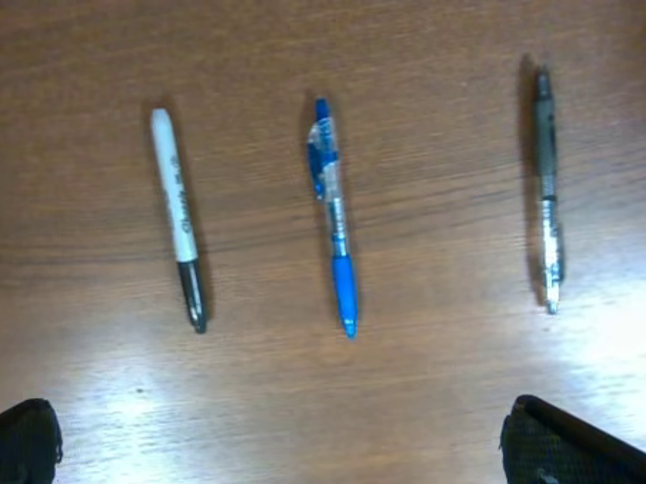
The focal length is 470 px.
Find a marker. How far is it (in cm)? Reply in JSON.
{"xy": [179, 214], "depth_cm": 26.6}
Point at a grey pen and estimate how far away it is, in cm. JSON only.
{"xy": [549, 186], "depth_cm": 25.6}
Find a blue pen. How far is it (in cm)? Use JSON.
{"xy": [332, 214], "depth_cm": 26.6}
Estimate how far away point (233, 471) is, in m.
0.343
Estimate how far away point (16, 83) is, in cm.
25.4
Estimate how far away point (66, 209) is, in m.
0.277
